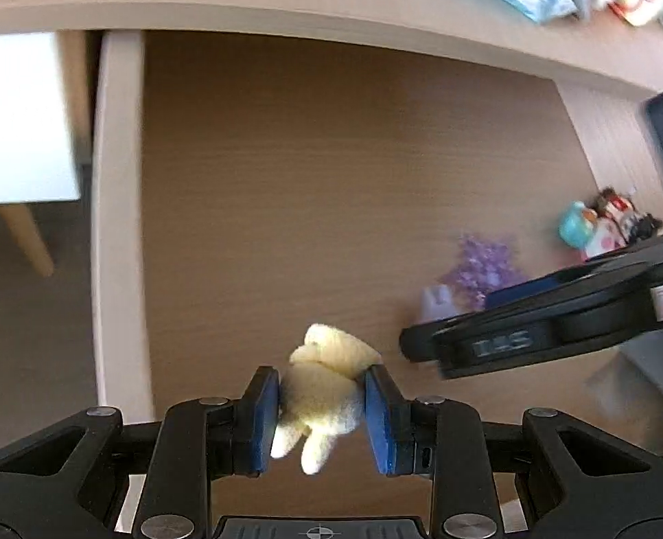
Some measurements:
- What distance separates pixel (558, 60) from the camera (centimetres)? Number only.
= 25.3
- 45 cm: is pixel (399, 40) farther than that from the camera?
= no
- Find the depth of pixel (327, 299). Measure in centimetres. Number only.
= 31.1
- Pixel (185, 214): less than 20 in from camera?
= yes
